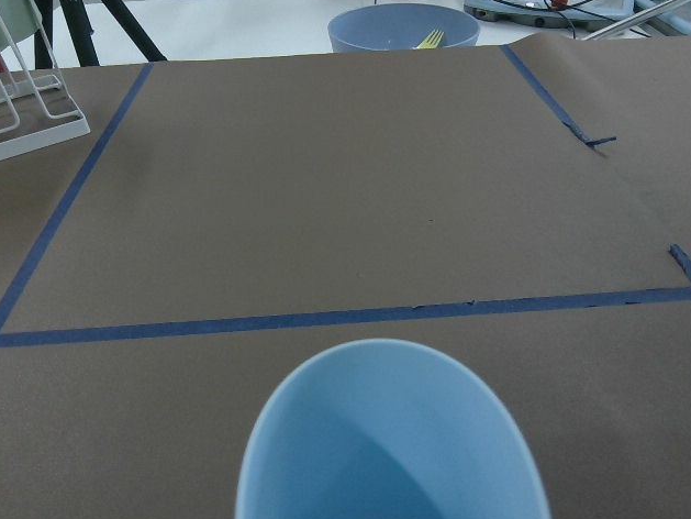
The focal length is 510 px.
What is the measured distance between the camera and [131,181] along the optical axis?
38.8cm

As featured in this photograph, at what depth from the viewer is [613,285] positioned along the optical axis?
0.963 feet

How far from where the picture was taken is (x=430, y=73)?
527 millimetres

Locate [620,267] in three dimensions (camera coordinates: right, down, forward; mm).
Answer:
(164, 5, 304)

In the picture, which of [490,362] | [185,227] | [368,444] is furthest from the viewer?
[185,227]

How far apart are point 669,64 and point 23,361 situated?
0.627 m

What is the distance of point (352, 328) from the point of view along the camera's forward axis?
10.84 inches

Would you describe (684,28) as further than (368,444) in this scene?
Yes

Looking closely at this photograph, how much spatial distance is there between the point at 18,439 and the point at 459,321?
22.2cm

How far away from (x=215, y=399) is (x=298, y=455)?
101 mm

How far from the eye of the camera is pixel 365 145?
0.420 meters

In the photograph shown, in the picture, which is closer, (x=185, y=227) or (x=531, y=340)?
(x=531, y=340)

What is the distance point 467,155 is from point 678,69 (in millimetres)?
291

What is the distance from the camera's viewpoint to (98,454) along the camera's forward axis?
226 millimetres

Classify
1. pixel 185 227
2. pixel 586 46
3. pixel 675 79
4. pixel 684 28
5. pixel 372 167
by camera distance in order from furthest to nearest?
pixel 684 28, pixel 586 46, pixel 675 79, pixel 372 167, pixel 185 227

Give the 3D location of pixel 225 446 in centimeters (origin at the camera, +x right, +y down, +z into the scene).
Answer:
(-5.3, 8.3, 22.7)

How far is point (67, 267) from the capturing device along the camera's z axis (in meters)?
0.318

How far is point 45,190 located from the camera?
0.383m

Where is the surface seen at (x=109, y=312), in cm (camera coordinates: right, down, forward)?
(-13.3, 3.0, 28.9)

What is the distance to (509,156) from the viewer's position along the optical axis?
401mm

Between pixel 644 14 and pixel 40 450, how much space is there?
39.53 inches

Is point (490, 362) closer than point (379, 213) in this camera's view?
Yes

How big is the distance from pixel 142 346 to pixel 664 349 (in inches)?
10.64
